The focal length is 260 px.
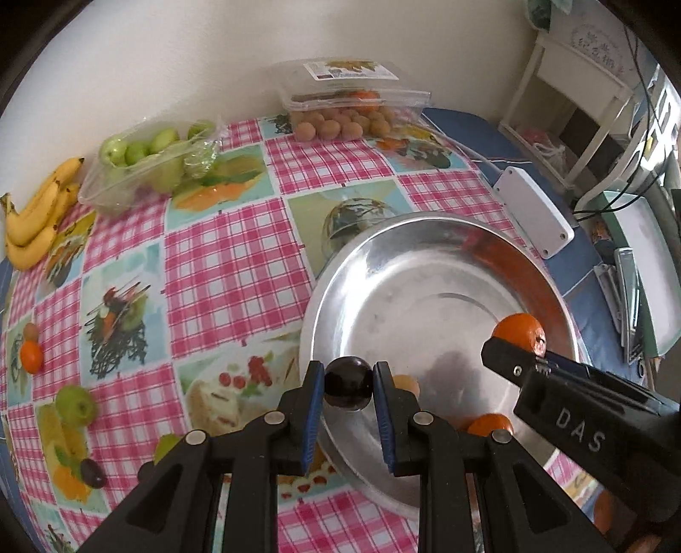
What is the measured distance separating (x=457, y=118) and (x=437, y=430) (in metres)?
0.510

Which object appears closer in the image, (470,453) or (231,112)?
(470,453)

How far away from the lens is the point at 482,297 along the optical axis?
0.207 meters

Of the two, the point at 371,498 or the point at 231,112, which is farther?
the point at 231,112

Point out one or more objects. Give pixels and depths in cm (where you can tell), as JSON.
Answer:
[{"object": "steel bowl", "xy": [383, 272], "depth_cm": 20.0}, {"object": "dark plum", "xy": [347, 389], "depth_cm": 11.0}, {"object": "small mandarin", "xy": [32, 356]}]

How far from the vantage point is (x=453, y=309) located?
0.201 m

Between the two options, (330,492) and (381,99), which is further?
(381,99)

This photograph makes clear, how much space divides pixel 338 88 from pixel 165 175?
0.199 metres

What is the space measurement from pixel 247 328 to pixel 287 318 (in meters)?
0.031

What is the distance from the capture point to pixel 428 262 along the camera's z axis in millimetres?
212

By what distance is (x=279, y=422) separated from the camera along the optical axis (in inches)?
2.86

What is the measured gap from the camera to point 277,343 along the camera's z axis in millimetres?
177

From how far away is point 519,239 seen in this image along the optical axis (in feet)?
0.810

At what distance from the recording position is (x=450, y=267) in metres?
0.214

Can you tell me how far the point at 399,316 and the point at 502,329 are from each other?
7.8 centimetres

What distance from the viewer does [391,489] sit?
4.78 inches

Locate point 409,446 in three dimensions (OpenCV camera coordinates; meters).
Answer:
(0.019, 0.043, 0.066)

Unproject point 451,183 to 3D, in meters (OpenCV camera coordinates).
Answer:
(0.125, -0.135, 0.266)
